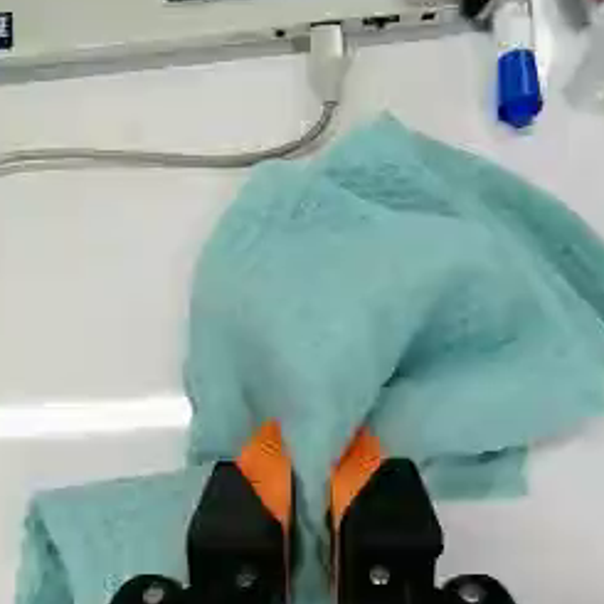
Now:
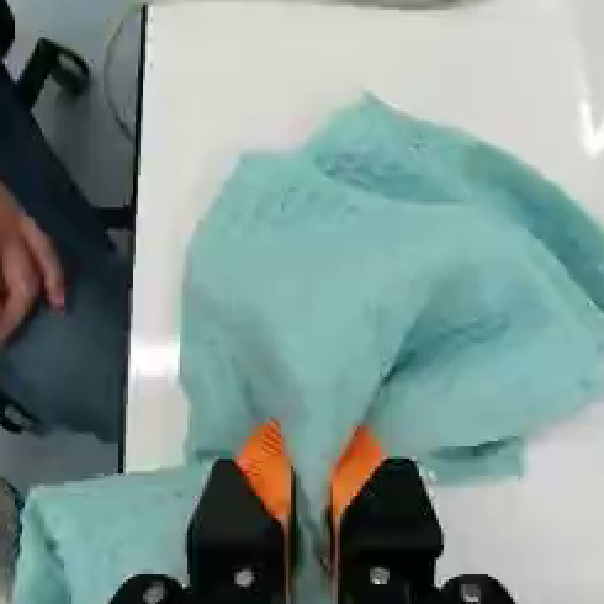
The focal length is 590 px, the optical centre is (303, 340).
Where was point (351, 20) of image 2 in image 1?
[173, 185]
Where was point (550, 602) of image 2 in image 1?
out of view
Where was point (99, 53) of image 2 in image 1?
hidden
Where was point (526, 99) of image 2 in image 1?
hidden
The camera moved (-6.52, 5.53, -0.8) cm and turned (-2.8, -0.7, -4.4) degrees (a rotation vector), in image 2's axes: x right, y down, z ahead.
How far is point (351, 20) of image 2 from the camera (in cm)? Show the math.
Match in image 1: (173, 185)
Lens distortion: small
With the camera's turn undone = (173, 185) rotated by (2.8, 0.7, 4.4) degrees = (192, 145)
Parallax in x = 192 - 351 = -159 px
Pixels from centre = 192 - 303 = -111 px
Depth = (focal length * move right - pixels from centre * move ahead) / parallax = (590 * (-6.52) - (-111) * (-0.8)) / (-159) = (-3846.8 - 88.8) / (-159) = -3935.6 / (-159) = 24.8 cm
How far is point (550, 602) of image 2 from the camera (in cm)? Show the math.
Match in image 1: out of view, so can't triangulate
Depth by eye ~ 20.6 cm
